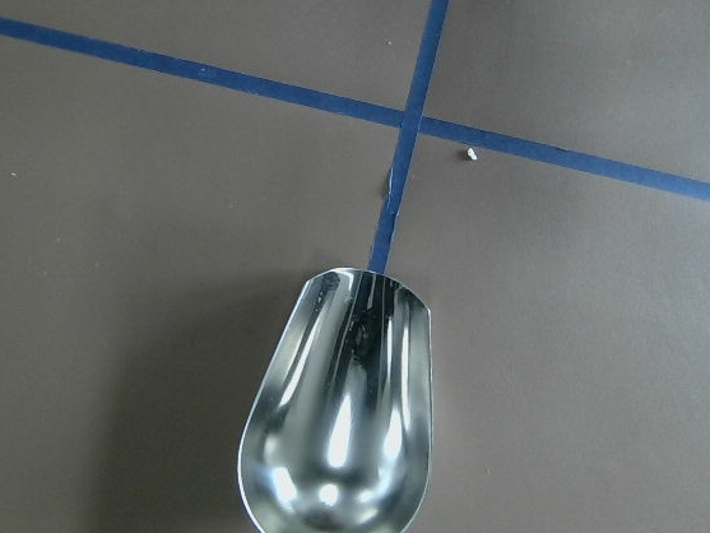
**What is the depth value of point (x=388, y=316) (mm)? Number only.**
329

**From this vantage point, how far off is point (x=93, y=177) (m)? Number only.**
0.337

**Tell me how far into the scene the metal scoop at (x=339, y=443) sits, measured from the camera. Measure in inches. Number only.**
12.6

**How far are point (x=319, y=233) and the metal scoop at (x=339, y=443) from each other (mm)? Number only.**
116

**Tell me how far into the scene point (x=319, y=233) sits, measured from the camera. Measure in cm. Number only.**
34.0

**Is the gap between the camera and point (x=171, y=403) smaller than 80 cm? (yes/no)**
Yes.

